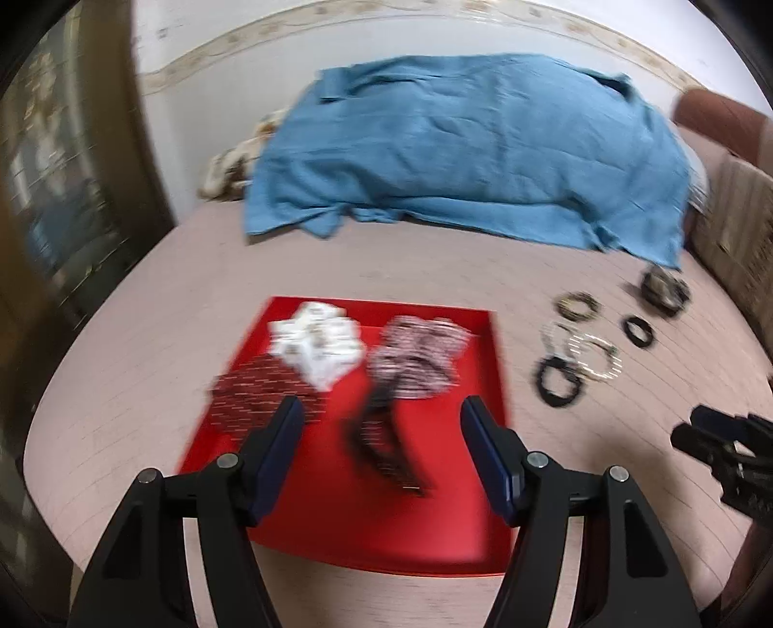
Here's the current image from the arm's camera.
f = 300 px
Input: After spinning the image half a turn, is the black scrunchie at (556, 363) on the left-hand side?
1. no
2. yes
Output: 2. yes
Input: Say someone nudges the black scrunchie at (556, 363) straight toward the middle of the picture. Would it slide left or right?
1. right
2. left
Output: 2. left
